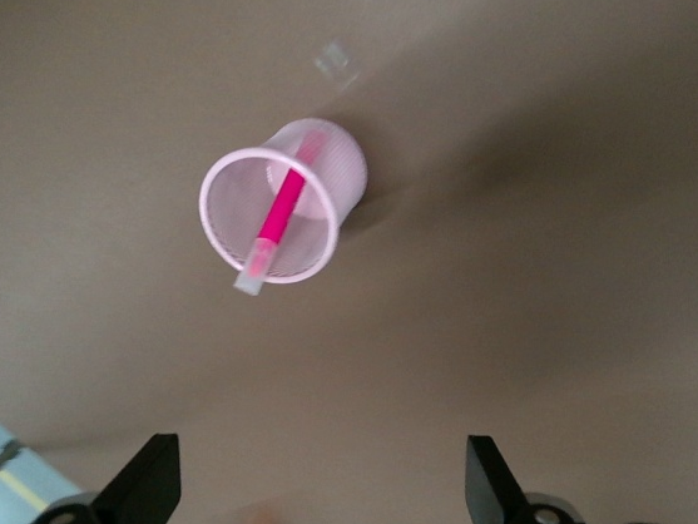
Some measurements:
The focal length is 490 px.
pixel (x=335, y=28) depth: 0.32 m
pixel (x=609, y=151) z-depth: 0.31 m
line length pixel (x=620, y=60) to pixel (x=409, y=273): 0.21 m
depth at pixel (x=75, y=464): 0.69 m
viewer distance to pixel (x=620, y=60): 0.29 m
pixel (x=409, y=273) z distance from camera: 0.40 m
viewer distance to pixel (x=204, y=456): 0.60 m
